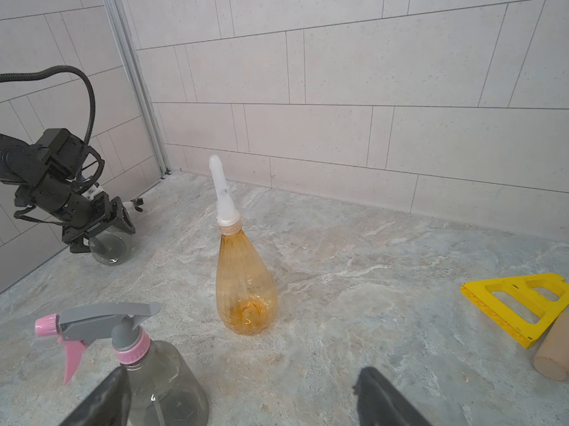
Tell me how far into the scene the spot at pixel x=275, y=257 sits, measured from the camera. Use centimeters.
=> Approx. 54.8cm.
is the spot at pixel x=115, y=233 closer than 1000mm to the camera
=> Yep.
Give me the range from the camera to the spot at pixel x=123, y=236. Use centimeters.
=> Approx. 55.4cm.
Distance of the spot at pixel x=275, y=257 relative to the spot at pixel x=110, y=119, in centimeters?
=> Approx. 59.7cm.
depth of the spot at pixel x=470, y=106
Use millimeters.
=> Approx. 509mm.
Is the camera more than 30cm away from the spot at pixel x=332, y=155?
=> Yep.
